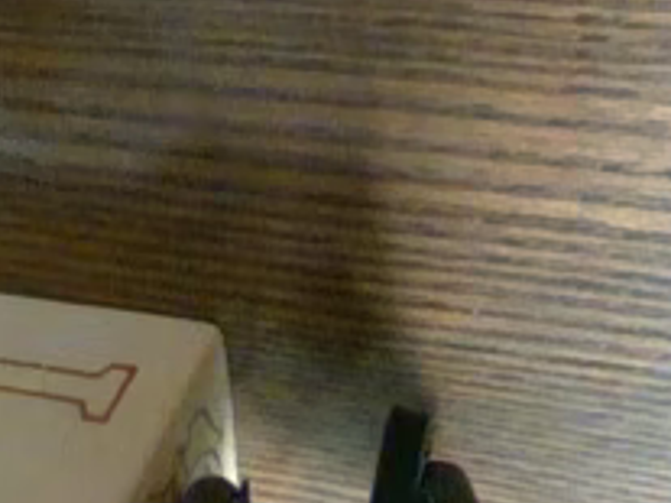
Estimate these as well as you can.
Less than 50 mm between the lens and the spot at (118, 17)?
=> no
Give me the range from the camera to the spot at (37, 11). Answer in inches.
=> That's 3.5 in.
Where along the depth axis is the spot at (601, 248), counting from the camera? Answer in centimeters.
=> Estimated at 8.8 cm.
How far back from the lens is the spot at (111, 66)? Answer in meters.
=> The spot at (111, 66) sits about 0.089 m away.
